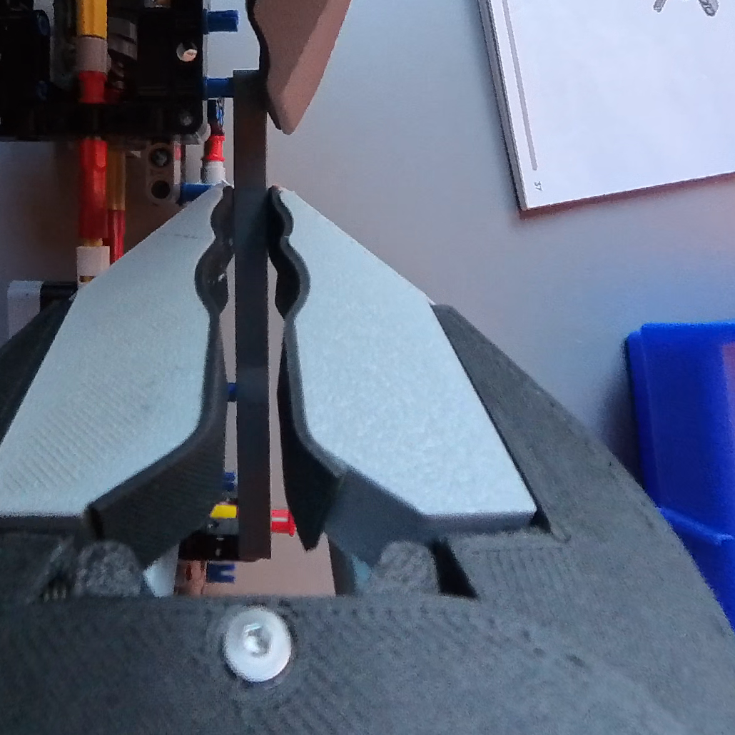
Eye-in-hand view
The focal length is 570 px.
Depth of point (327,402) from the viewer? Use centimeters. 8.1
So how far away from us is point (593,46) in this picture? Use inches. 8.9
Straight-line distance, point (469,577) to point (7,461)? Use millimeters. 53
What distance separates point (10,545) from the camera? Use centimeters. 6.0
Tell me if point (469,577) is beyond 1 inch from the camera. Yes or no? Yes.
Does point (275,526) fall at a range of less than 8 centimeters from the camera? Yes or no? No.
